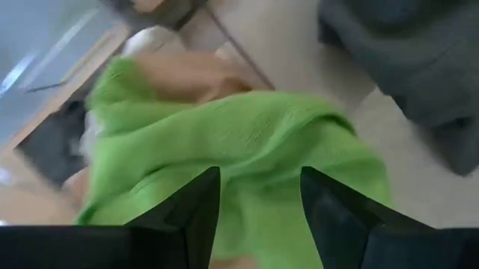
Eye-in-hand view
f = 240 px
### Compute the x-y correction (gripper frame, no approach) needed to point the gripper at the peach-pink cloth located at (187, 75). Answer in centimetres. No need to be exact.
5 cm left, 4 cm up

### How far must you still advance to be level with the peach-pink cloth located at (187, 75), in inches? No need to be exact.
3 in

